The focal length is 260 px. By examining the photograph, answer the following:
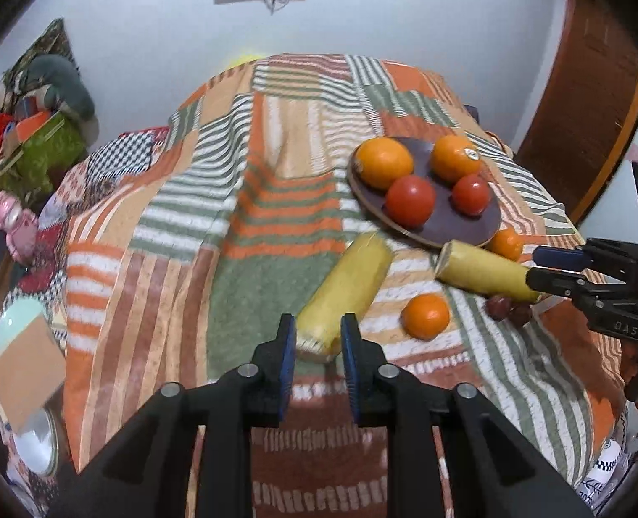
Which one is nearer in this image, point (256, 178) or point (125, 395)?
point (125, 395)

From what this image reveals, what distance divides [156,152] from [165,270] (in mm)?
566

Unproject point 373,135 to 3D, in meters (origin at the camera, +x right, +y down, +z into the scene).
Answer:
(0.081, -0.184, 0.347)

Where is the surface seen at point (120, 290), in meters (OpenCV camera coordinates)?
(-0.165, 0.026, 0.167)

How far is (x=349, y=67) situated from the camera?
18.29 inches

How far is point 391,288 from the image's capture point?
0.204 m

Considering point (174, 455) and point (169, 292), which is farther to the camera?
point (169, 292)

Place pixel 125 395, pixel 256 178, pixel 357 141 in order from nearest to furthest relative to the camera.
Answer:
pixel 125 395
pixel 256 178
pixel 357 141

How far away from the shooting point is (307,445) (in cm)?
12.0

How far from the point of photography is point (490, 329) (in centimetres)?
17.7

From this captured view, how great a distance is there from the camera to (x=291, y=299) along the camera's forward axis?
19.1 cm

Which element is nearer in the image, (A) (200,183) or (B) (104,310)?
(B) (104,310)

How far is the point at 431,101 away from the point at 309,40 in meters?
0.858

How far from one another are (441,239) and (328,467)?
217 mm

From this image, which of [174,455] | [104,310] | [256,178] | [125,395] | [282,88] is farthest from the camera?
[282,88]

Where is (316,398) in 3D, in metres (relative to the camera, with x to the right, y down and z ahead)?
(-0.001, 0.085, 0.142)

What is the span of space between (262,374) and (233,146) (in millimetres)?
289

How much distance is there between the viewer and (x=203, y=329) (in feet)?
0.553

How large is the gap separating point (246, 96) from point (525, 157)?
7.555 feet

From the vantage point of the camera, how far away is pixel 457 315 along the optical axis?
0.607 ft

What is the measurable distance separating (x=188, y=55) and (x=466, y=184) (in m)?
1.270

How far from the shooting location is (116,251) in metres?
0.177

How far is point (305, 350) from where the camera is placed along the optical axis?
0.148 m
